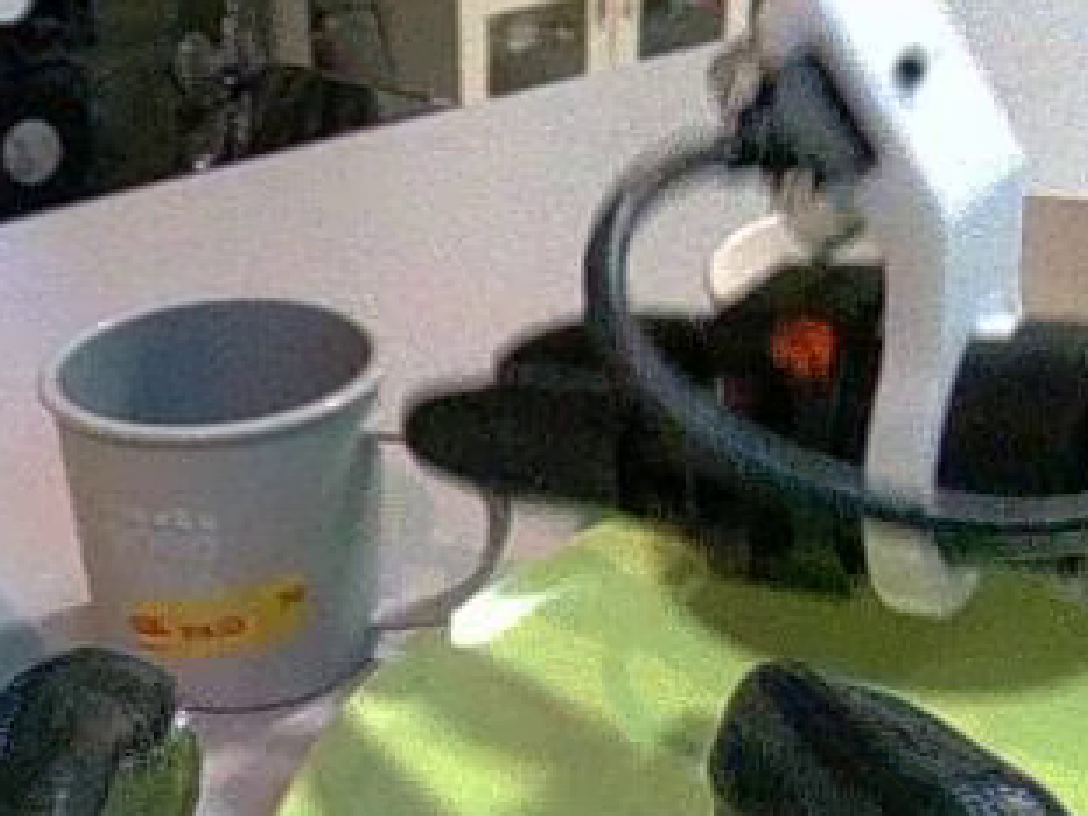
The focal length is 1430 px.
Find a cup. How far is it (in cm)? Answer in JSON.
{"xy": [225, 460], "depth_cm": 30.6}
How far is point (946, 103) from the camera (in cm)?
21.7
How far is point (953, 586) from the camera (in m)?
0.239
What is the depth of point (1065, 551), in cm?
22.6
